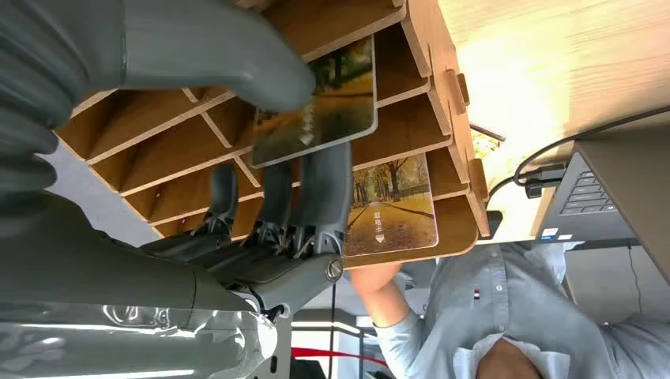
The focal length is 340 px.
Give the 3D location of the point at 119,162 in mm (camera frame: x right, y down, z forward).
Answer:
(-120, -18, 189)

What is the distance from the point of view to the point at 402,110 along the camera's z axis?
0.503 feet

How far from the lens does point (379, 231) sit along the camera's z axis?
15.2 cm

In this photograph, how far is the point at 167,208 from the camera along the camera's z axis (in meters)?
0.203

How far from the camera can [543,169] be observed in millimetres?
348

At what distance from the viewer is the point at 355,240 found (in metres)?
0.157

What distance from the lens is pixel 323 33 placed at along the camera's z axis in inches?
4.83

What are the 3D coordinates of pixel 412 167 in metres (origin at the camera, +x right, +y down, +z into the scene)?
(0.035, -0.012, 0.152)

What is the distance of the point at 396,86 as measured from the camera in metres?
0.126

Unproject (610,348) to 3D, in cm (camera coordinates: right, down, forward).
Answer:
(43.1, 24.1, 52.5)

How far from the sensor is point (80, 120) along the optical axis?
16.9cm

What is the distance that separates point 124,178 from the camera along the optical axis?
0.190 meters
